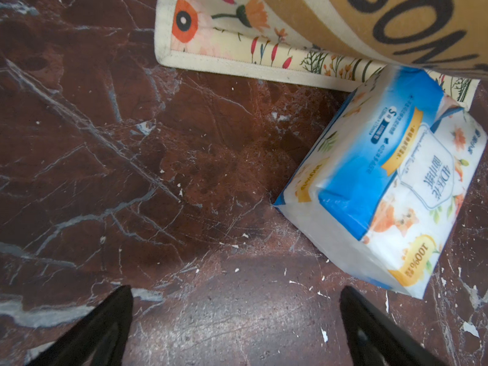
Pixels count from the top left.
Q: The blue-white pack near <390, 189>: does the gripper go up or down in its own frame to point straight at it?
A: Up.
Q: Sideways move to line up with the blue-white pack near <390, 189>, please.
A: Right by 8.8 centimeters.
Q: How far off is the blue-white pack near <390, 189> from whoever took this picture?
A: About 11.9 centimeters.
